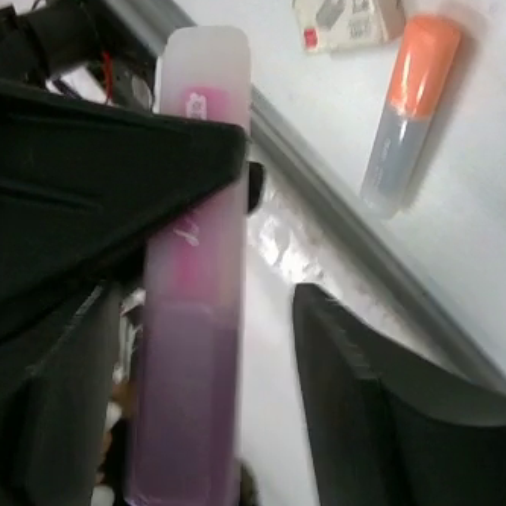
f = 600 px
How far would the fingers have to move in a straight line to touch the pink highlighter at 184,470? About 4.2 centimeters straight-line.
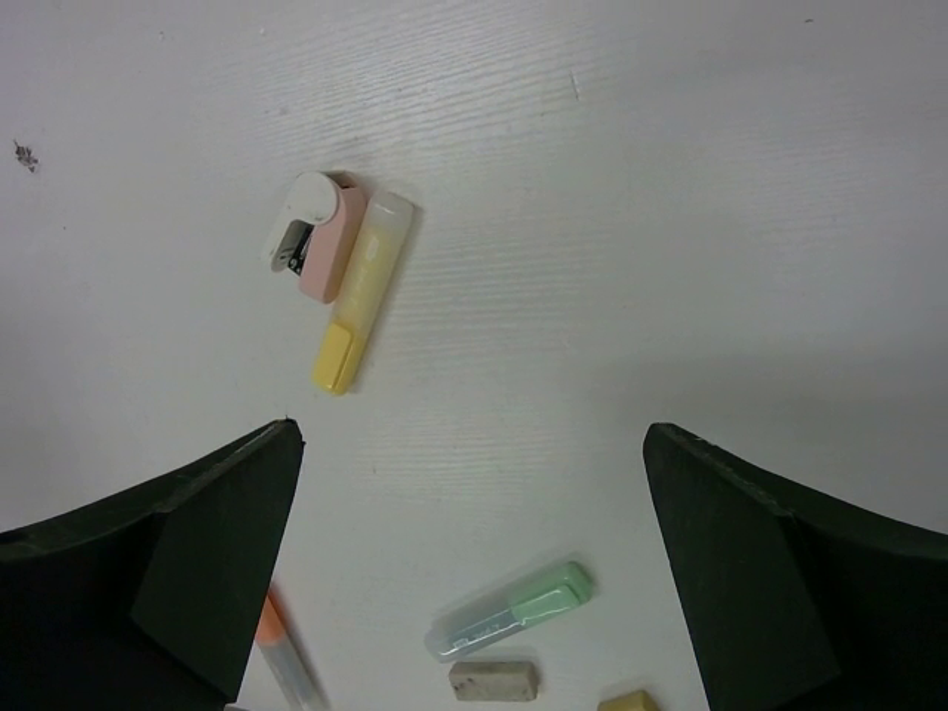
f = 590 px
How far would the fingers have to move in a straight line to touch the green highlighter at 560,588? About 20.7 centimeters straight-line.
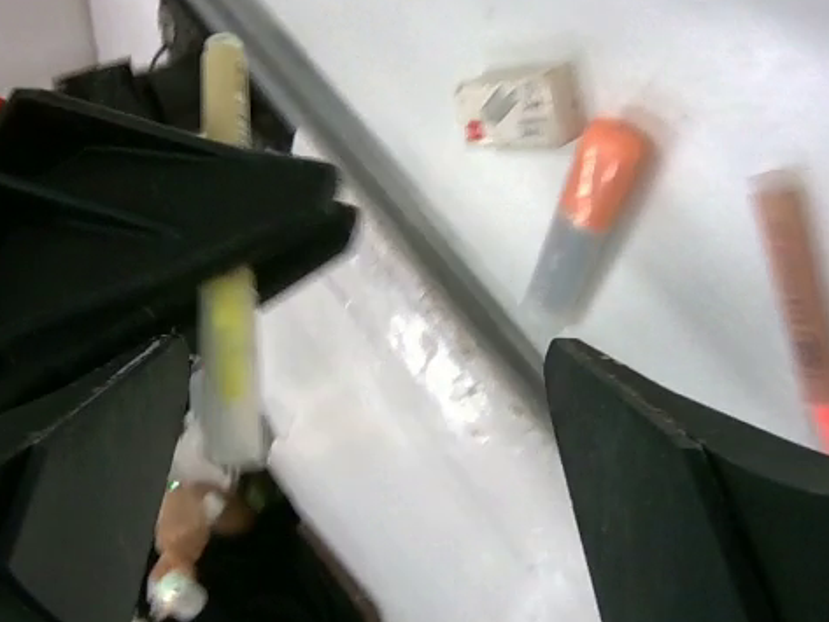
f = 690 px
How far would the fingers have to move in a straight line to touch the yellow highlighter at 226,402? About 3.1 centimeters straight-line.
